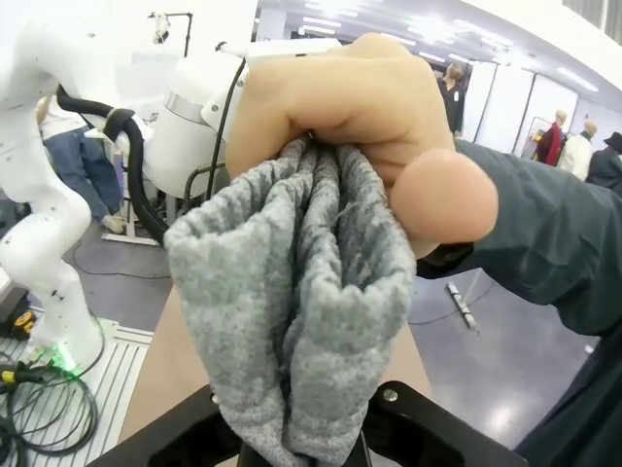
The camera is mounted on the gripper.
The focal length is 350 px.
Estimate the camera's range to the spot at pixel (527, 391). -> approx. 1.767 m
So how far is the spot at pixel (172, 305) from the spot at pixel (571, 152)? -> approx. 3.728 m
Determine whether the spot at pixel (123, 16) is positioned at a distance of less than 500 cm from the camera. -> yes
